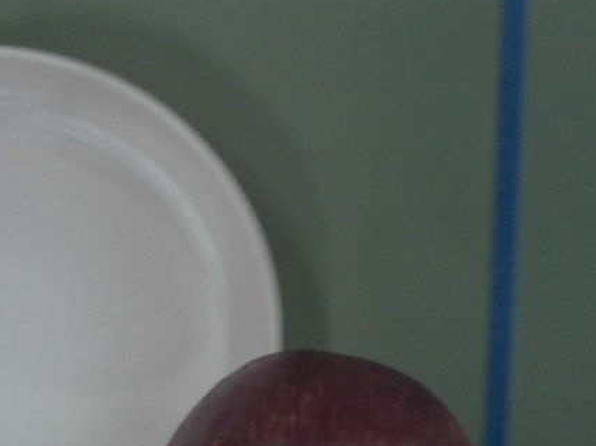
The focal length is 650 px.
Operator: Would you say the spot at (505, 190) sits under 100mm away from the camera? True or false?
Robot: false
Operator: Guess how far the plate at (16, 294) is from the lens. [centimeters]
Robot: ~26.3cm
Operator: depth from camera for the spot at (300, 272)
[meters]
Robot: ~0.279m
